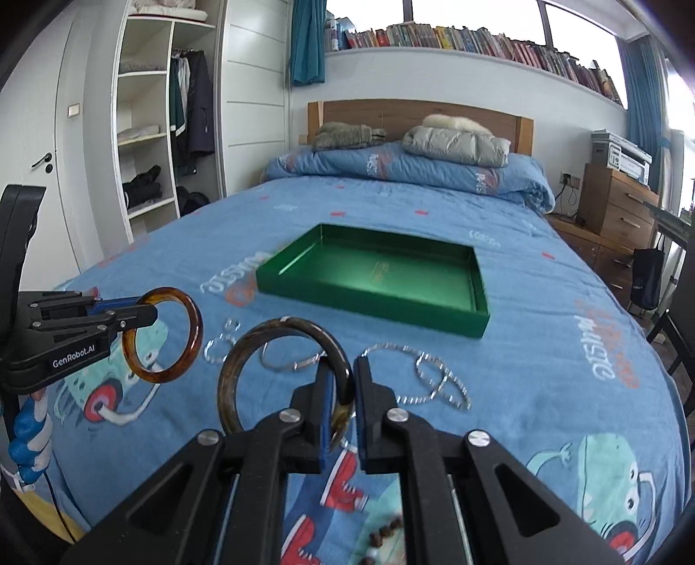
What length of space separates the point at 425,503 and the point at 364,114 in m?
1.951

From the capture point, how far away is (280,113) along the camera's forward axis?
1.674 metres

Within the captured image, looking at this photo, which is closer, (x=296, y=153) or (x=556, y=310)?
(x=556, y=310)

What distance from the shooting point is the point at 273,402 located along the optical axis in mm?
216

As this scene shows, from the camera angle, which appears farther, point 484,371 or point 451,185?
point 451,185

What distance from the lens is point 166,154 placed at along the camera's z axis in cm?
105.7

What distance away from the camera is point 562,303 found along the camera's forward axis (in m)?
0.340

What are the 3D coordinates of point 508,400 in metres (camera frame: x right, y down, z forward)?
(0.157, 0.103, 0.205)

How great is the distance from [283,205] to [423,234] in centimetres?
46.2

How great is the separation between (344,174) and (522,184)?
0.925 meters

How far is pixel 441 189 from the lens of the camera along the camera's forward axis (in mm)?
1138

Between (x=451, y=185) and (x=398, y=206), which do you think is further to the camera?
(x=451, y=185)

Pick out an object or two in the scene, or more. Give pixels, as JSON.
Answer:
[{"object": "darker bangle", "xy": [282, 374]}]

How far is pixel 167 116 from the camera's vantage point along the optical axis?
37.08 inches

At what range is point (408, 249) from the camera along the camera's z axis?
0.482 m

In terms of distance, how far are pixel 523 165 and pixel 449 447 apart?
1508 mm

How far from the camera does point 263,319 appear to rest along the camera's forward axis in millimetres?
315

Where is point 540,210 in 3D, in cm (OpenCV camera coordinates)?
(98.7, -41.3, 102.9)
